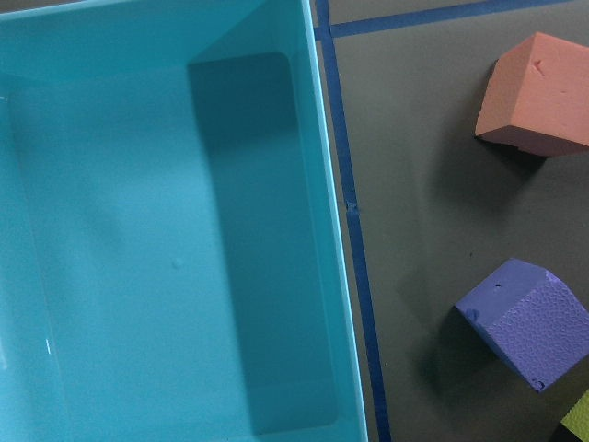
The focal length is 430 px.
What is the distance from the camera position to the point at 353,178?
1.102ft

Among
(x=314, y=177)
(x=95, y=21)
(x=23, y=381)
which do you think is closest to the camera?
(x=95, y=21)

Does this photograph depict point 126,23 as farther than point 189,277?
No

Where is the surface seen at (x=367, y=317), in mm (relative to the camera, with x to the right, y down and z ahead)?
(59, 76, 346)

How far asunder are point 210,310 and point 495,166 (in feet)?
0.829

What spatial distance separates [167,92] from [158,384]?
233mm

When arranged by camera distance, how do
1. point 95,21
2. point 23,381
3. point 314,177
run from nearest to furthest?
point 95,21, point 314,177, point 23,381

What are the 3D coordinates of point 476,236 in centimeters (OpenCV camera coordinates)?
(14.4, 1.0, 34.0)

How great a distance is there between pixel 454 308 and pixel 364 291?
0.074 metres

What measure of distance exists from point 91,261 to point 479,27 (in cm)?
35.2

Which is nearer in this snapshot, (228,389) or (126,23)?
(126,23)

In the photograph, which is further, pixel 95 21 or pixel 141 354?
pixel 141 354

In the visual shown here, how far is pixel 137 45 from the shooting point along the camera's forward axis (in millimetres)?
284

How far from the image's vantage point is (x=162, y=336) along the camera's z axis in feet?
1.132

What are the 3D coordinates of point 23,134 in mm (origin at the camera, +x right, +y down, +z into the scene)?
(-210, -69, 330)

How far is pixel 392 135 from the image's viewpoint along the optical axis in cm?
33.3

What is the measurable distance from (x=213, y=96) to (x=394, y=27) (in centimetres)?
14.8

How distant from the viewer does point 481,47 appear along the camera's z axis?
0.327 meters

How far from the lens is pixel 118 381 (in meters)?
0.348

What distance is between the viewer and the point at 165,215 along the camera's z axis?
33.7 centimetres

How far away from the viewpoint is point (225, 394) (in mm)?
350

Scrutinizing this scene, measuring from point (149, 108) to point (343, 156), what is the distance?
0.506ft

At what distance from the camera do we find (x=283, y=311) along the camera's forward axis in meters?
0.344
